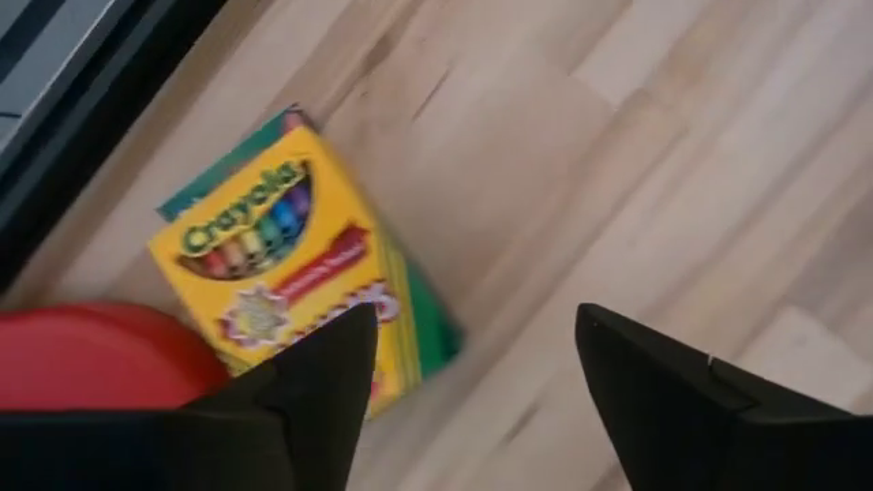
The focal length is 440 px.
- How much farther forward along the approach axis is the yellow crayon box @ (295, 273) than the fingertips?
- Close to 4.2 centimeters.
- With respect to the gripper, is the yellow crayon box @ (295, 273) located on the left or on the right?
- For the yellow crayon box @ (295, 273), it's left.
